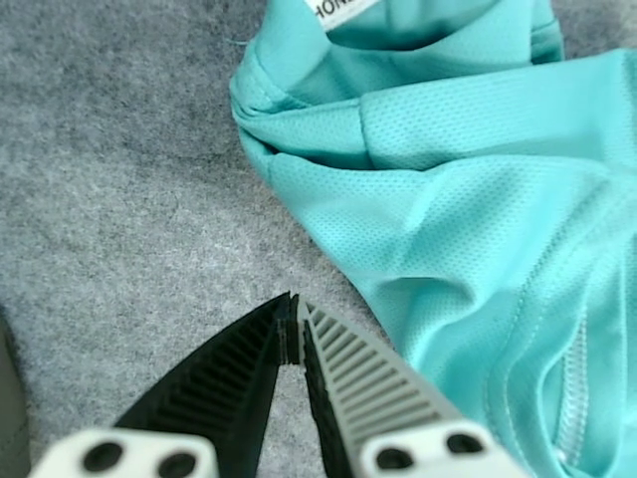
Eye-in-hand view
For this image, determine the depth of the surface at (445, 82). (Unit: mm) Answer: 113 millimeters
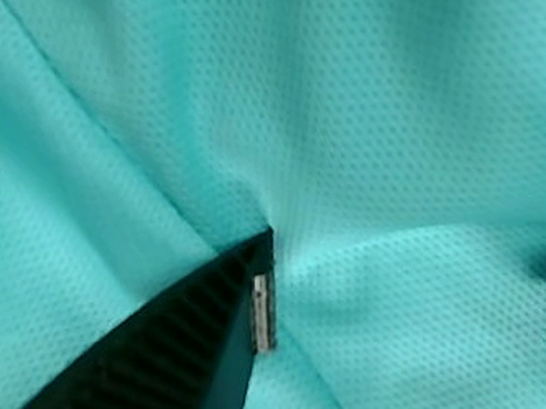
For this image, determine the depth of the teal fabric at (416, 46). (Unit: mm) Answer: 105 millimeters
